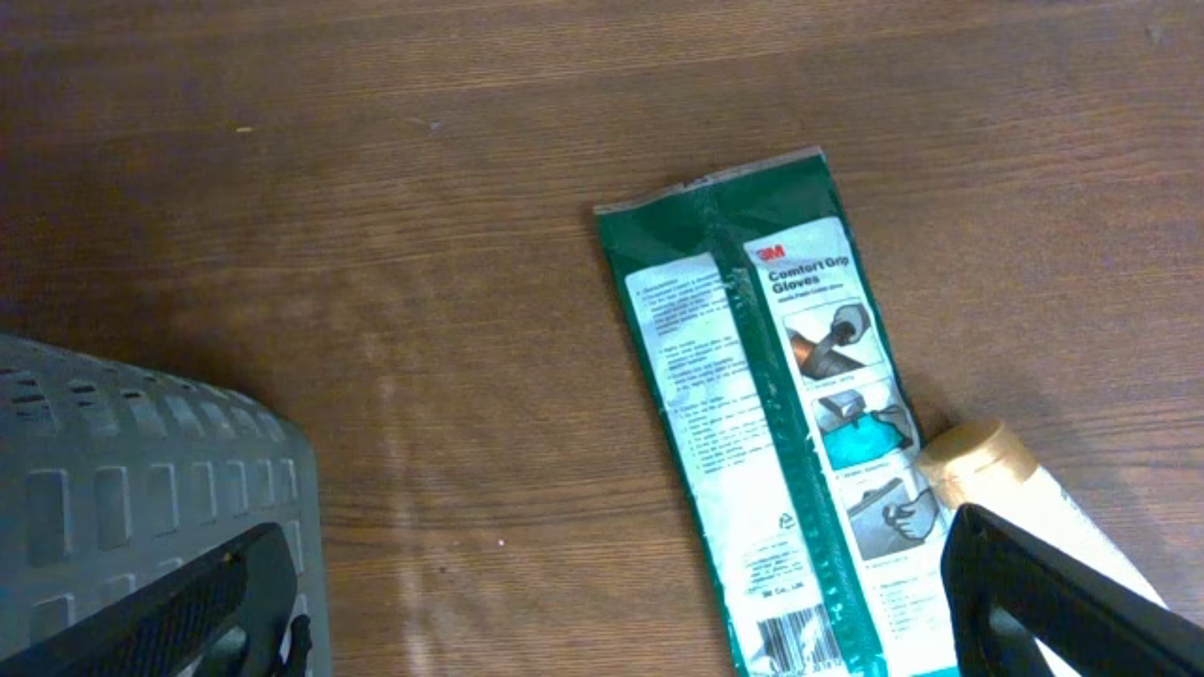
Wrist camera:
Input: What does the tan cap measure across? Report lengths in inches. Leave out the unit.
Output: 1.8
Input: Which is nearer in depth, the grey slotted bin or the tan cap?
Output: grey slotted bin
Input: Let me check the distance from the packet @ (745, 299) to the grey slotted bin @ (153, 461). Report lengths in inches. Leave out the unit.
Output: 11.0
